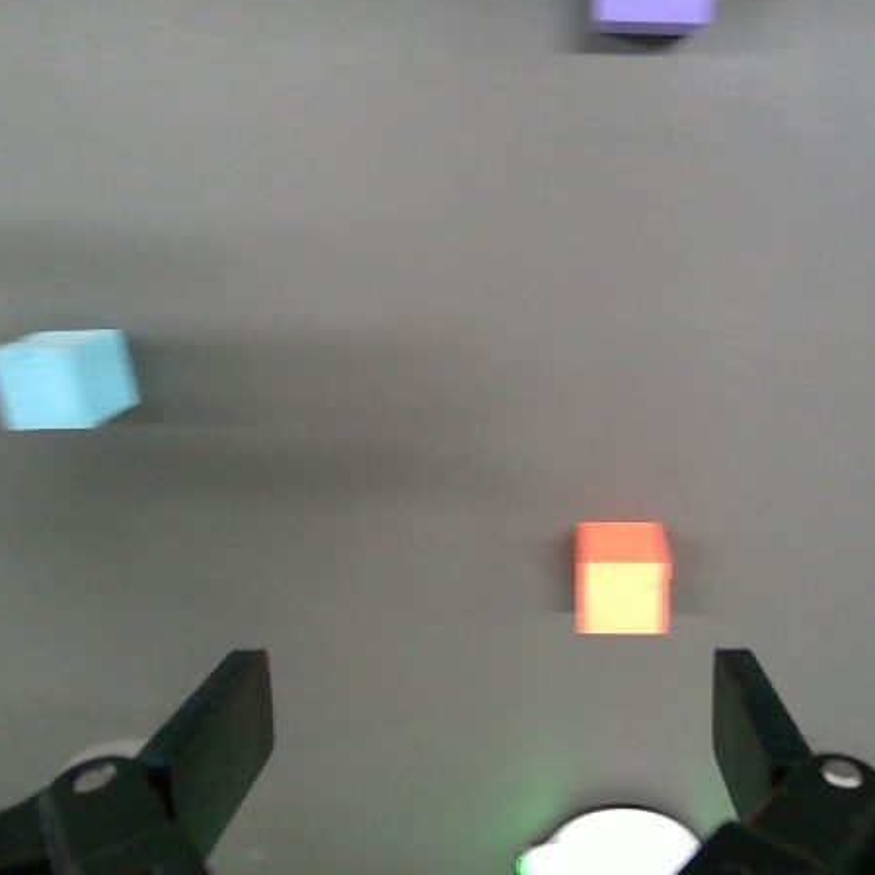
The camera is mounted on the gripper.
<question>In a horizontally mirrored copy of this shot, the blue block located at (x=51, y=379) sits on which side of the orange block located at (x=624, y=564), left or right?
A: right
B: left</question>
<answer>A</answer>
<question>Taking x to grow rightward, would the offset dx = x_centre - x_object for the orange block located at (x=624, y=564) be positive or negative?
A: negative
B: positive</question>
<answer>A</answer>
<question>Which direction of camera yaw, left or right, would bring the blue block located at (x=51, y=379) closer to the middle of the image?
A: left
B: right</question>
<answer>A</answer>
